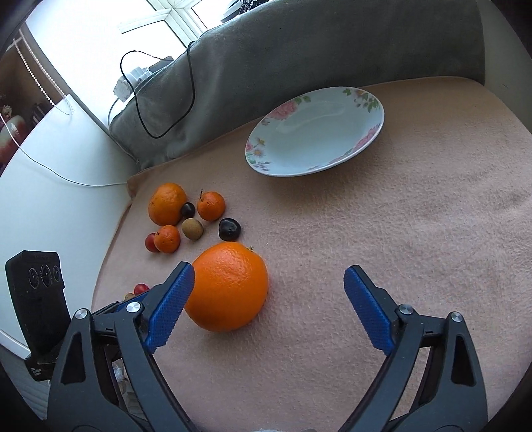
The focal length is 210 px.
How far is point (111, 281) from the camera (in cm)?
31.7
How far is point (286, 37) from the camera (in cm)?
20.3
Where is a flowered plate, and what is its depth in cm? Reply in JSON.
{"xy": [318, 129], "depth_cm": 24.8}
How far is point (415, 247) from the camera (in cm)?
12.1
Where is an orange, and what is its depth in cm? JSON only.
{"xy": [228, 296], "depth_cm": 12.5}
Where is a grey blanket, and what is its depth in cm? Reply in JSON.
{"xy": [287, 48], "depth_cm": 21.8}
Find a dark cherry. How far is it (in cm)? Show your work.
Position in the image: (229, 228)
Opposite edges: (219, 229), (241, 229)
Span in pixels = 241 - 219 = 22 px
Actual span ≈ 2.3 cm
Depth = focal length · actual span / span in pixels = 210 · 2.3 / 22 = 22.0 cm
